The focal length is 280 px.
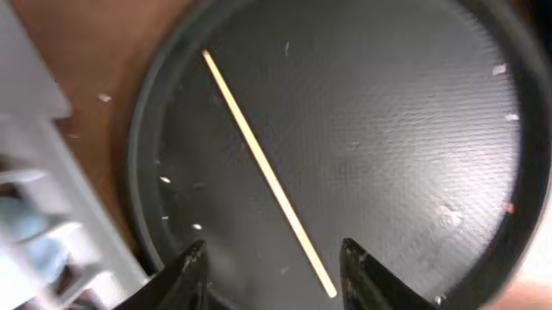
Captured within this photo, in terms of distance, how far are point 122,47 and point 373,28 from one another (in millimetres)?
206

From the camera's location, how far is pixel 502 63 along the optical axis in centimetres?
24.3

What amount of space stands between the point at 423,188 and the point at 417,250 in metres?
0.060

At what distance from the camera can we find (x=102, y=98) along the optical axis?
0.226 m

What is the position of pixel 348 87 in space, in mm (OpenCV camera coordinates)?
(60, -58, 237)

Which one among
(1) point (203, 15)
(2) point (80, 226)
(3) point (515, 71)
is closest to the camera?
(2) point (80, 226)

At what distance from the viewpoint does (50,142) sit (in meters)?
0.188

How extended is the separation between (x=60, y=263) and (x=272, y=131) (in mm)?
167

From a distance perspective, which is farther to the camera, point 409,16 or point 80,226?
point 409,16

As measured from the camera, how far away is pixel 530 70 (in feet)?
0.772

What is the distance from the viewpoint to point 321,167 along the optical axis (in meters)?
0.245

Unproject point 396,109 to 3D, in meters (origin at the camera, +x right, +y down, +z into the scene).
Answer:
(0.104, -0.040, 0.242)

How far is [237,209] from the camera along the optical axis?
0.805 feet

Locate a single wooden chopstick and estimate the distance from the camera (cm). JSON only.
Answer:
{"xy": [268, 173], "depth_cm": 24.3}

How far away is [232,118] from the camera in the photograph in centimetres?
23.4

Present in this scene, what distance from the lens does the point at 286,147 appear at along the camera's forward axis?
24.1cm

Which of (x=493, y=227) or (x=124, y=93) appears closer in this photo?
(x=124, y=93)

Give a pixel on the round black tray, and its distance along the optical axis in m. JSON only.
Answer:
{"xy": [414, 129], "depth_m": 0.245}

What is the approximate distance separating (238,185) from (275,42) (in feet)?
0.405
